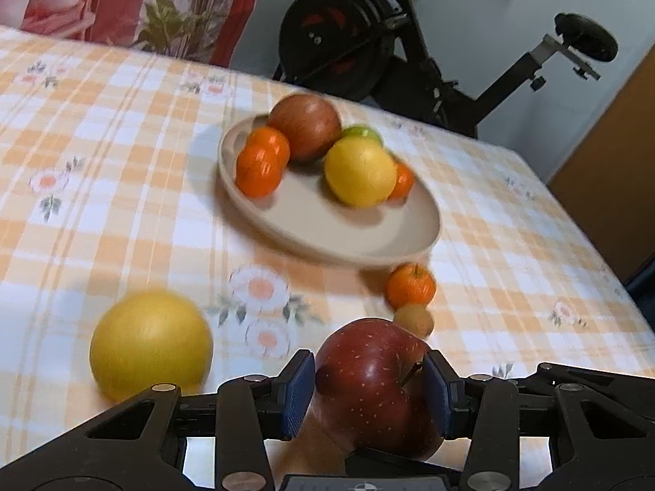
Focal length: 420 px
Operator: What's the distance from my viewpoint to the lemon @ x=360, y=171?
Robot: Estimated at 12.6 inches.
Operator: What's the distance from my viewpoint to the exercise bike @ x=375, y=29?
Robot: Estimated at 47.1 inches.
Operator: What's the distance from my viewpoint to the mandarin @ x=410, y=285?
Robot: Estimated at 11.3 inches.
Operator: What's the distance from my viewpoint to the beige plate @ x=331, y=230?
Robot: Estimated at 12.6 inches.
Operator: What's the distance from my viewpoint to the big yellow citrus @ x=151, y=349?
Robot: Estimated at 5.8 inches.
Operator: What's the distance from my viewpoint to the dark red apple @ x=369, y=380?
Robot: Estimated at 5.8 inches.
